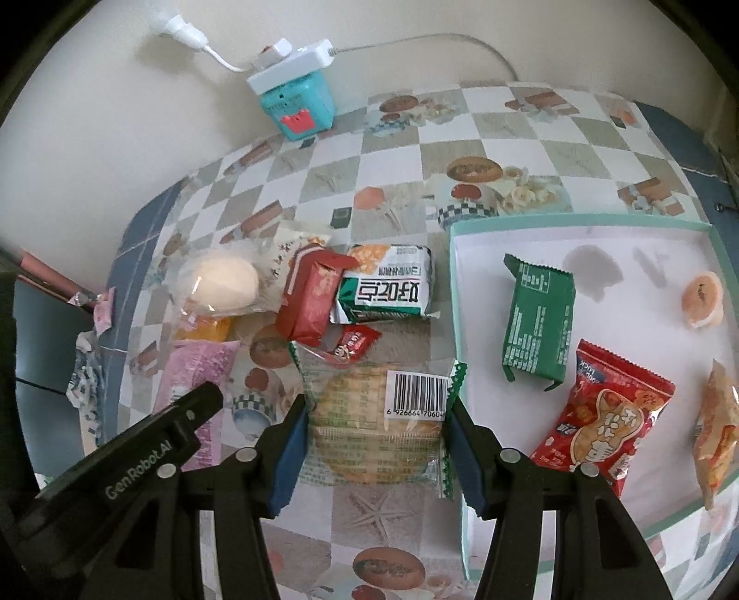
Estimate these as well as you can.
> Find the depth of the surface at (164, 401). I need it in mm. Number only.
124
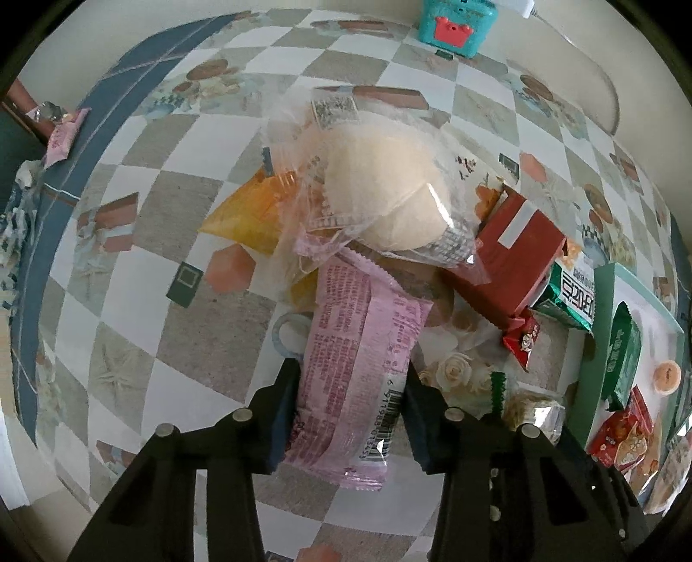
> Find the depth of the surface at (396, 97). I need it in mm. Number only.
164
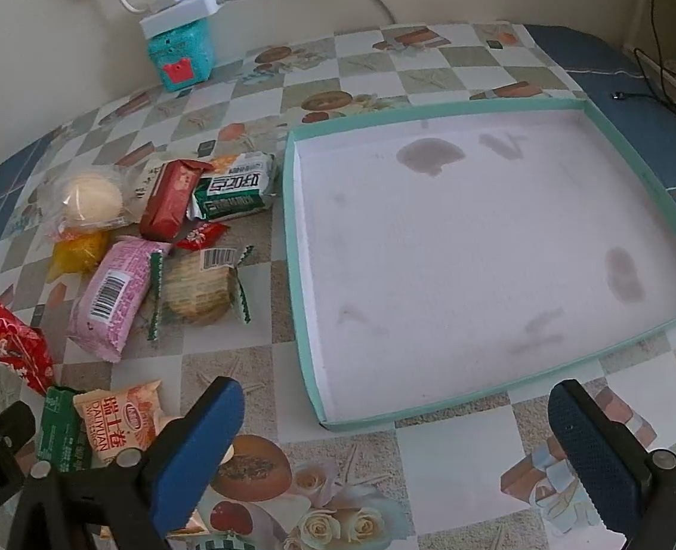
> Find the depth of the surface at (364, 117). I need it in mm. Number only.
280
